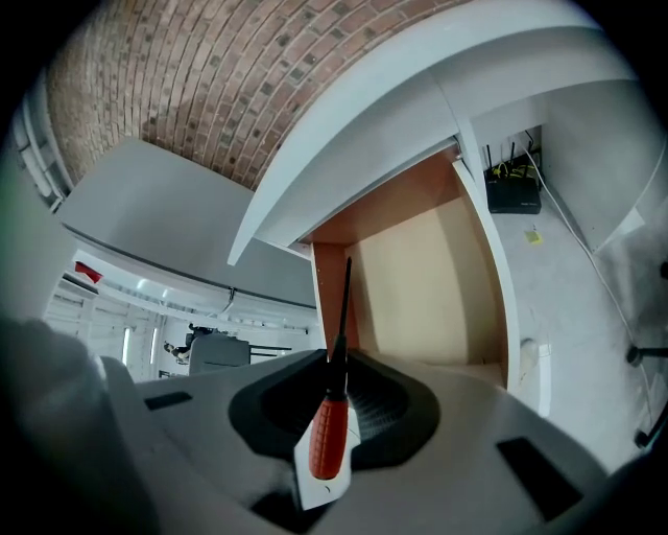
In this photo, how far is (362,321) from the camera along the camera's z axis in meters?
0.34

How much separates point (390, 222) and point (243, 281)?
0.55m

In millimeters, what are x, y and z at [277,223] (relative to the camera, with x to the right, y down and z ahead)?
(-91, -73, 222)

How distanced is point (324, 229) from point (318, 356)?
22.6cm

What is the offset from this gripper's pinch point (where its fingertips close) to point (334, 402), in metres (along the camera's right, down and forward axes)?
(0.005, 0.040, -0.014)

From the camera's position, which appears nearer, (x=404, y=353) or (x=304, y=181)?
(x=304, y=181)

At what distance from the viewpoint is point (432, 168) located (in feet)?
0.50

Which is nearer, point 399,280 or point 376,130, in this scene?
point 376,130

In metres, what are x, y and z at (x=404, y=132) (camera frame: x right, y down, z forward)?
(0.056, -0.116, 0.100)

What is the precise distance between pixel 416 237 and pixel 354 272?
15.7cm

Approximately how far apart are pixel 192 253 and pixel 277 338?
4.463 feet

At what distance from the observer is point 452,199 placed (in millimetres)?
214

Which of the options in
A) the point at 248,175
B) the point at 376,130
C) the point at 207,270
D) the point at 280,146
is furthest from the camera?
the point at 248,175

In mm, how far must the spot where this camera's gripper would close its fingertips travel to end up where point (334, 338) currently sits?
216

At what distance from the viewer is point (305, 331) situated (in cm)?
125.9

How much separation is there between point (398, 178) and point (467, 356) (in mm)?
288

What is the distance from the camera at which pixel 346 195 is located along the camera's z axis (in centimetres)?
18.4

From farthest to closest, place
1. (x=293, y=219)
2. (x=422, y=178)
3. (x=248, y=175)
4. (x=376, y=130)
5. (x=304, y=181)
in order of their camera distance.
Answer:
1. (x=248, y=175)
2. (x=293, y=219)
3. (x=422, y=178)
4. (x=304, y=181)
5. (x=376, y=130)

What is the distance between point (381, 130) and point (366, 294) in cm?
28.7

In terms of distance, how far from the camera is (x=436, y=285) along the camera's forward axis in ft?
0.79

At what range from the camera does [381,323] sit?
303mm

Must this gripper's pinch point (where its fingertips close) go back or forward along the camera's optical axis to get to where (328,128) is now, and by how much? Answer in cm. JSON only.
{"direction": "back", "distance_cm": 3.9}

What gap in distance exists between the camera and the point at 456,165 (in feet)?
0.45

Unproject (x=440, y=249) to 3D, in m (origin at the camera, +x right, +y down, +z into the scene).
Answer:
(0.173, -0.037, 0.235)

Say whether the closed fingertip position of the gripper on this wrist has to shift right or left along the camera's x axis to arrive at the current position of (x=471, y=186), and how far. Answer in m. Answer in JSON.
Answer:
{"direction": "right", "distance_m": 0.155}

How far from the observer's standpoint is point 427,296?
24.9 centimetres

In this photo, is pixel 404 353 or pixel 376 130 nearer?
pixel 376 130
